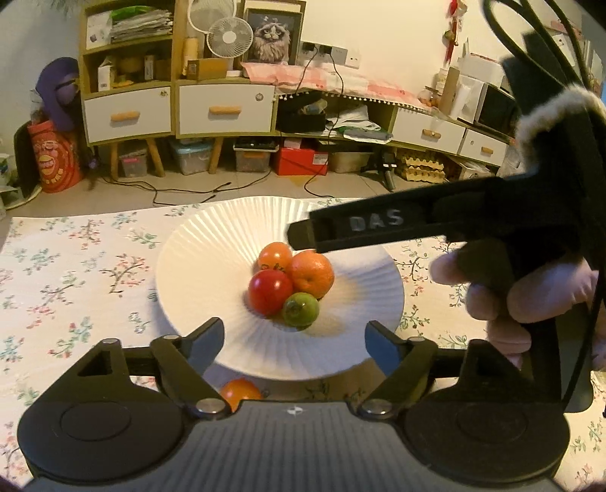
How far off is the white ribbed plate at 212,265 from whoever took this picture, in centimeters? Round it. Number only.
25
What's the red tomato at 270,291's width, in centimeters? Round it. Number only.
3
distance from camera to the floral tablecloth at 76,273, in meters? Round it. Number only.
0.24
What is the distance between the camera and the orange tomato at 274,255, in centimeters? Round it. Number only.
25
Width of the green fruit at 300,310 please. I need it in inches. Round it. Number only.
1
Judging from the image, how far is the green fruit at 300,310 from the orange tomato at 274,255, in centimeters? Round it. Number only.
6
